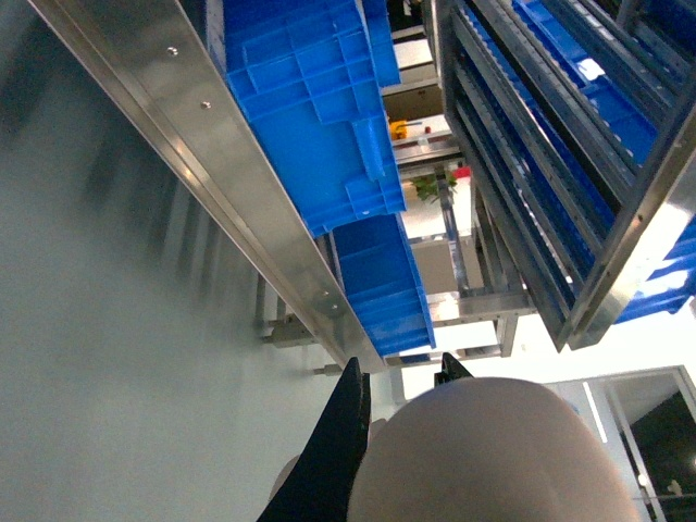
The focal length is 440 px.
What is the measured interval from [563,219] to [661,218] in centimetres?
40.3

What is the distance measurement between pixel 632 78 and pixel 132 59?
691 millimetres

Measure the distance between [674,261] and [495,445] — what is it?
0.91 m

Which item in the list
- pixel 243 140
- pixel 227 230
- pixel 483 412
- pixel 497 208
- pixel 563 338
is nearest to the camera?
pixel 483 412

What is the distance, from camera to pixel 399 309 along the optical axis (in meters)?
0.92

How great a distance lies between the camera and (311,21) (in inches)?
19.01

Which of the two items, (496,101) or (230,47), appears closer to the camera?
(230,47)

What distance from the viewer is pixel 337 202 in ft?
2.06

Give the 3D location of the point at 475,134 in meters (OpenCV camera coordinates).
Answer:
(0.375, -0.443, 1.390)

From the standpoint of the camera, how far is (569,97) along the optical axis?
78.0cm

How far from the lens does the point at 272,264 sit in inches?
24.46

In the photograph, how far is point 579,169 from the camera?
2.838 ft

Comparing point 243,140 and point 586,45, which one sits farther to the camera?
point 586,45

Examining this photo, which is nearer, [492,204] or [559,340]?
[559,340]

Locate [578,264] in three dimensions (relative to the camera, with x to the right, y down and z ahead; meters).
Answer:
(0.486, -0.018, 0.965)

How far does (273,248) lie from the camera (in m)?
0.59

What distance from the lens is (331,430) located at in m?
0.09

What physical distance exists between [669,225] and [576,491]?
2.386 feet

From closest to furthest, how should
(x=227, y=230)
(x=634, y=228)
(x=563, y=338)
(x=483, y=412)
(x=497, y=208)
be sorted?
(x=483, y=412) → (x=227, y=230) → (x=634, y=228) → (x=563, y=338) → (x=497, y=208)

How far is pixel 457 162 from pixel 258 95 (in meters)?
1.17

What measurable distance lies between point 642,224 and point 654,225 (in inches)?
0.66

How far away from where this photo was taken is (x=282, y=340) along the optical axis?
135.1 centimetres

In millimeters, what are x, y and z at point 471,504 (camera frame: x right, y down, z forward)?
(16, 33, 63)
